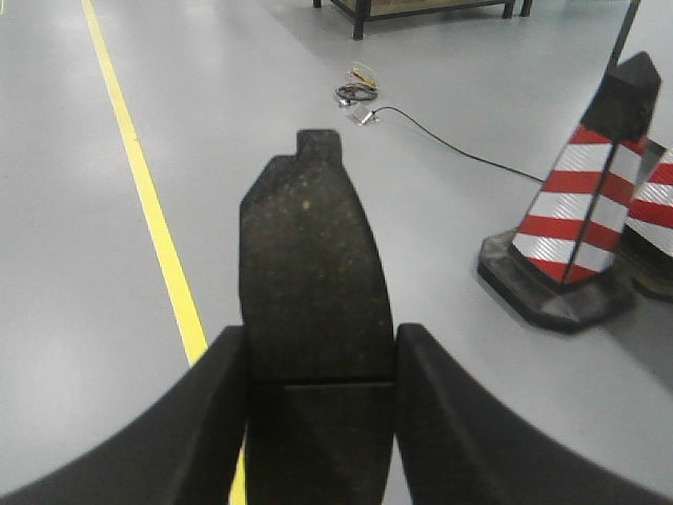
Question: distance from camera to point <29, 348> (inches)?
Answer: 52.1 in

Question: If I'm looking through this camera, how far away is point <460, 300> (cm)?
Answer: 149.0 cm

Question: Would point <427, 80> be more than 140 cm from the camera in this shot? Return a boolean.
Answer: true

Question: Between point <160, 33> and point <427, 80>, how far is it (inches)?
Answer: 62.6 in

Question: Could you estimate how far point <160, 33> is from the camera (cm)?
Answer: 306.7 cm

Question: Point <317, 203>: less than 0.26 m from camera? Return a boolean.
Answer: true

